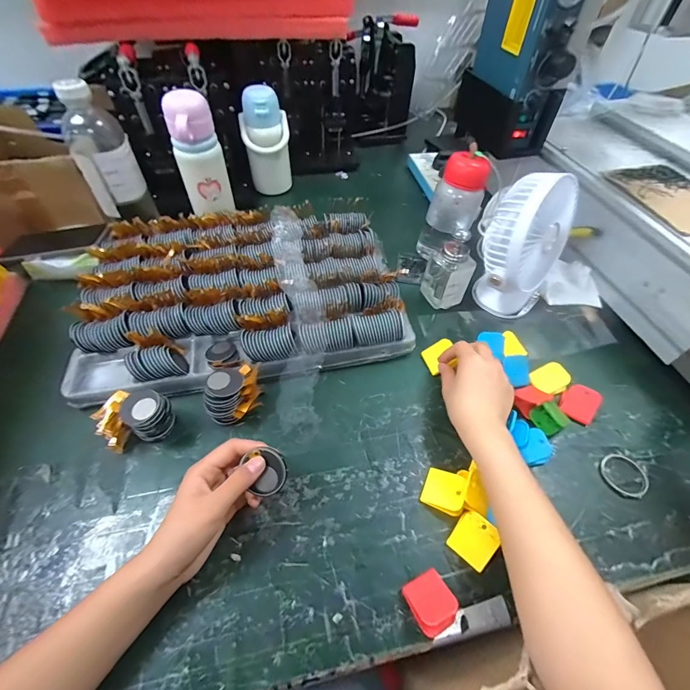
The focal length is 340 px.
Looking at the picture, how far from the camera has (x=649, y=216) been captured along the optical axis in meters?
0.451

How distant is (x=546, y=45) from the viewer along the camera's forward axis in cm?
45.8

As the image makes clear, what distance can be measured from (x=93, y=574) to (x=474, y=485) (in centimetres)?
38.3

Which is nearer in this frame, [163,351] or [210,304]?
[163,351]

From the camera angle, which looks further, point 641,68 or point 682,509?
point 641,68

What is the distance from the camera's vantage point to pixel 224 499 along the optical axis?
290mm

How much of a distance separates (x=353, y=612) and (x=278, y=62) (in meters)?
0.882

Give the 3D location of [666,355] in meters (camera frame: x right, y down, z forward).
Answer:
(0.428, 0.014, 0.448)

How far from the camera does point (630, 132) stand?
23.55 inches

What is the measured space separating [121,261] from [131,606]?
45.9cm

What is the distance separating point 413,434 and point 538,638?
20.2 centimetres

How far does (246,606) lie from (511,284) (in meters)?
0.458

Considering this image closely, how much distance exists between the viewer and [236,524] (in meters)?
0.342

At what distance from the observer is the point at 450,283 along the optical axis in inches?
19.60

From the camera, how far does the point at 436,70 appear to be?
3.088 feet

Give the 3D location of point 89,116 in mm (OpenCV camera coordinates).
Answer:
(-368, -329, 485)

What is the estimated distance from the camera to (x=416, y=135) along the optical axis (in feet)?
2.980

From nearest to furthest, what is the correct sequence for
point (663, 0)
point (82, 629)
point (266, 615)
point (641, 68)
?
point (82, 629) → point (266, 615) → point (663, 0) → point (641, 68)

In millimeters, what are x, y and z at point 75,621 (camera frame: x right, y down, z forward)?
(-203, 209, 254)

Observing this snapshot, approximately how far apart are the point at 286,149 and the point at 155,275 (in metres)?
0.378

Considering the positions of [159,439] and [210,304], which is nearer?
[159,439]

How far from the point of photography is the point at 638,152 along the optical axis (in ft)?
1.850

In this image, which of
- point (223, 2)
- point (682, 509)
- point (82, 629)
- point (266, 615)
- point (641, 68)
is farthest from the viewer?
point (641, 68)
